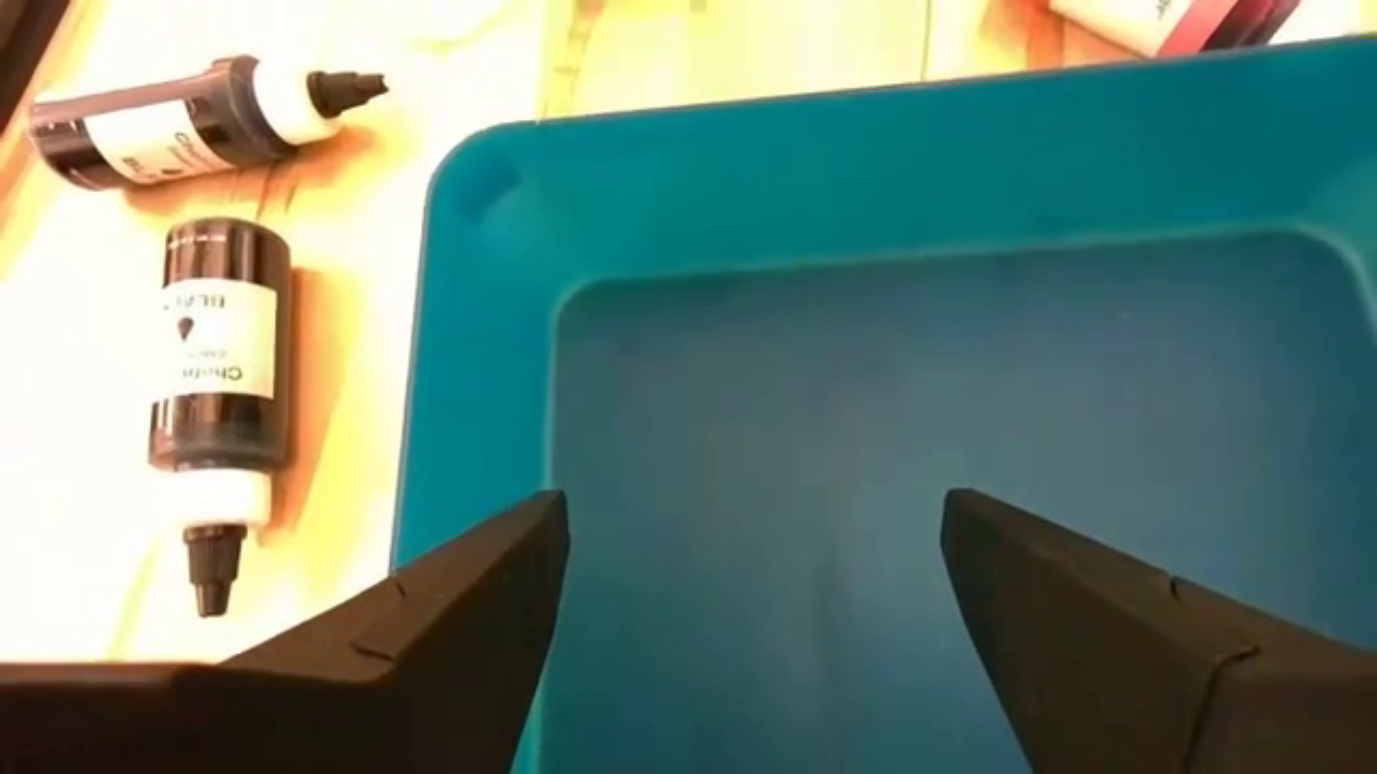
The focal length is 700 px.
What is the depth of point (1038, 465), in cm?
19.2
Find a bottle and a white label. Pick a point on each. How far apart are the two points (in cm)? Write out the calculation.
Bottle: at (226, 119), depth ≈ 23.4 cm
White label: at (218, 321), depth ≈ 20.6 cm
Offset across the image ≈ 7.4 cm
Depth offset = 23.4 - 20.6 = 2.8 cm
Total distance = sqrt(offset across the image^2 + depth offset^2) = sqrt(7.4^2 + 2.8^2) = 7.9 cm
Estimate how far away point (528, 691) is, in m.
0.090
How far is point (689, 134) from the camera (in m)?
0.183
